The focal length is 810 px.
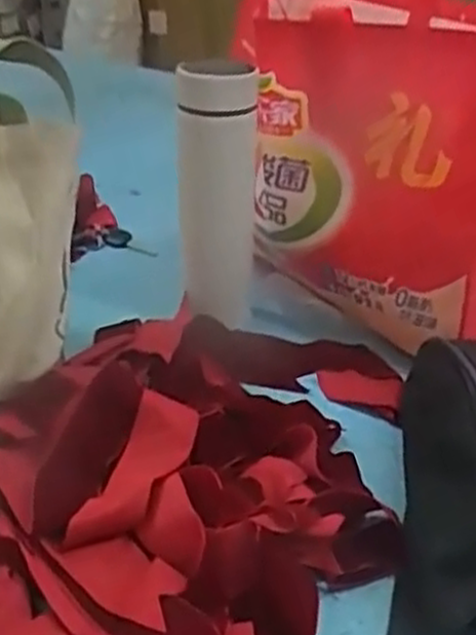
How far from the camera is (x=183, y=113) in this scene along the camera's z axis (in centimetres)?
63.8

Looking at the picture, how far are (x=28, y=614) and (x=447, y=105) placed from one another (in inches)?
16.35

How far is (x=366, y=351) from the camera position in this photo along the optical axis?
2.192 feet

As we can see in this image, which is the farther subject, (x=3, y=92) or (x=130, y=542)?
(x=3, y=92)

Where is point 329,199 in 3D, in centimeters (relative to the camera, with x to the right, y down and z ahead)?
(7.3, -9.3, 65.5)

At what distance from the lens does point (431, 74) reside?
1.855 ft

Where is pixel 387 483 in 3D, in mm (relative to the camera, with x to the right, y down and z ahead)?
(101, 112, 546)

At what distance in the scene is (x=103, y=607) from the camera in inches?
16.26

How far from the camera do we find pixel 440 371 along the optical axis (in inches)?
22.12

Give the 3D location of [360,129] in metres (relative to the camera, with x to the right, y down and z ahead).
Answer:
(0.091, -0.138, 0.611)

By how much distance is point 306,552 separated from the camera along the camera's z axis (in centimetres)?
45.9

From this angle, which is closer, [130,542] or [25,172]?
[130,542]

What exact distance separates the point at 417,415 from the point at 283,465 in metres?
0.114

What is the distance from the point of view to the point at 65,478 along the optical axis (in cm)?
51.6

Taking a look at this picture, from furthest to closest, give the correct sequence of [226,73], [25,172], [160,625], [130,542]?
[226,73], [25,172], [130,542], [160,625]

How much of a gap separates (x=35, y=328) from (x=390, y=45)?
0.314 metres

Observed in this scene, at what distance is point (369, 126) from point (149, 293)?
33.3 cm

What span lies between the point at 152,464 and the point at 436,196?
0.930 feet

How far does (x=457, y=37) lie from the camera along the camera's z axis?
1.813 ft

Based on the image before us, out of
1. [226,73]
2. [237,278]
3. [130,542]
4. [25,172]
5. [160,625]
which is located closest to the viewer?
[160,625]

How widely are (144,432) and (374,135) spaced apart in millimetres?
278

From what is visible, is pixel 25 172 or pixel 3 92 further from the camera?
pixel 3 92

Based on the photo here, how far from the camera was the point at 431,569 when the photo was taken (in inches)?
17.01
